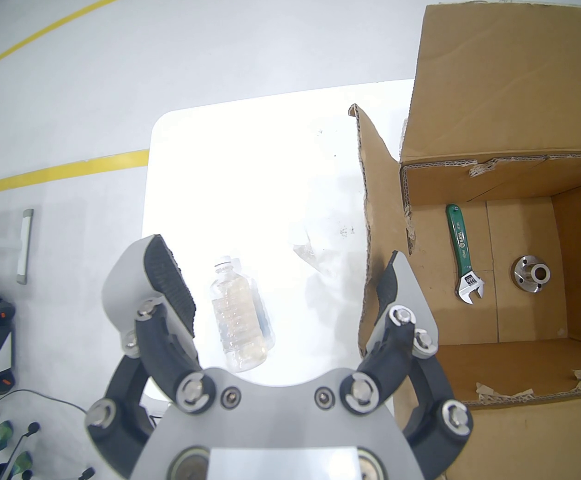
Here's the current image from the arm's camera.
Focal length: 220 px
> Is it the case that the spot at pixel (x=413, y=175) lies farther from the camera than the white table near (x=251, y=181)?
No
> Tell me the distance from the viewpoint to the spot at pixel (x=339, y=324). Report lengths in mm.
365
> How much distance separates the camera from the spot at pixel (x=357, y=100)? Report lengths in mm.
412
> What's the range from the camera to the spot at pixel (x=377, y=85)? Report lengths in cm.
41.0
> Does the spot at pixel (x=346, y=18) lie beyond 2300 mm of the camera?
No
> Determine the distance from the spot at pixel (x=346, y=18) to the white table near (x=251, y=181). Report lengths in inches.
52.1
